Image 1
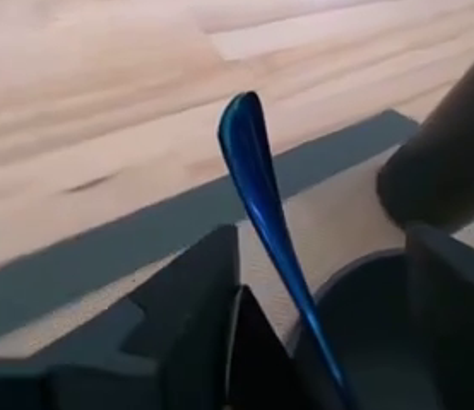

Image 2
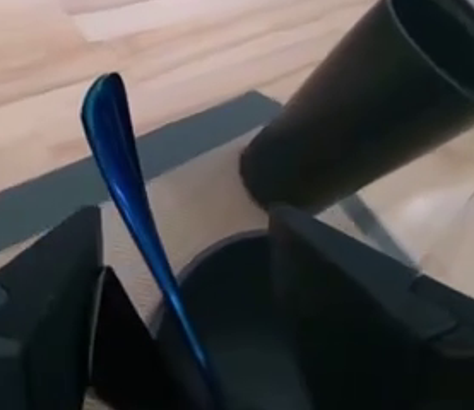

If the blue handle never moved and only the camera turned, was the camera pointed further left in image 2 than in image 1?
No.

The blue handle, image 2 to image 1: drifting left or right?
Right.

